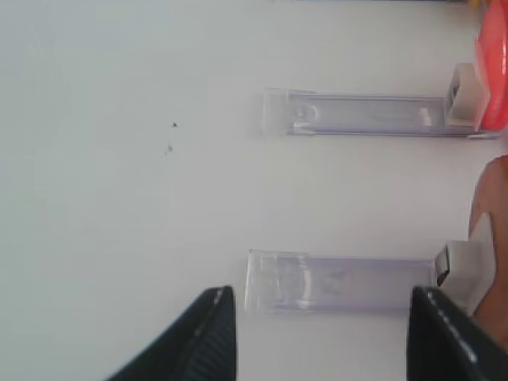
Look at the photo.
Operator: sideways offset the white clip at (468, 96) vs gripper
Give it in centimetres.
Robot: 10 cm right
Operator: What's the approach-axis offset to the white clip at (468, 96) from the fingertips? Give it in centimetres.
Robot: around 25 cm
